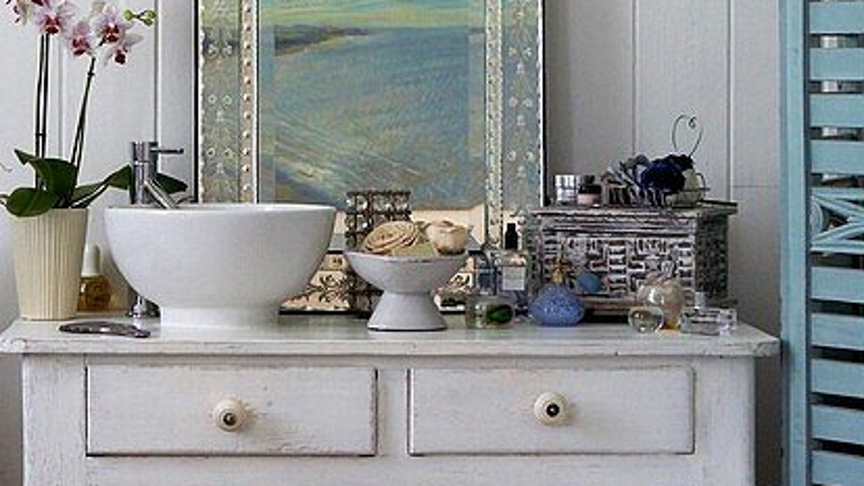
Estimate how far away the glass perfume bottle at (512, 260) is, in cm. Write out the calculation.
Endpoints: (513, 218), (515, 315)
Actual size ≈ 17.0 cm
Size in the image = √((515 − 513)² + (315 − 218)²) = 97 px
Focal length ≈ 2150 px
Distance from the camera = focal length × actual size / size in the image = 2150 × 17.0 / 97 = 376.8 cm
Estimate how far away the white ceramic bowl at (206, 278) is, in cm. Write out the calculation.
Endpoints: (108, 249), (329, 249)
Actual size ≈ 36.1 cm
Size in the image = 329 − 108 = 221 px
Distance from the camera = focal length × actual size / size in the image = 2150 × 36.1 / 221 = 351.2 cm
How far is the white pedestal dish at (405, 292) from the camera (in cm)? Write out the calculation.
Endpoints: (348, 261), (462, 261)
Actual size ≈ 18.8 cm
Size in the image = 462 − 348 = 114 px
Distance from the camera = focal length × actual size / size in the image = 2150 × 18.8 / 114 = 354.6 cm
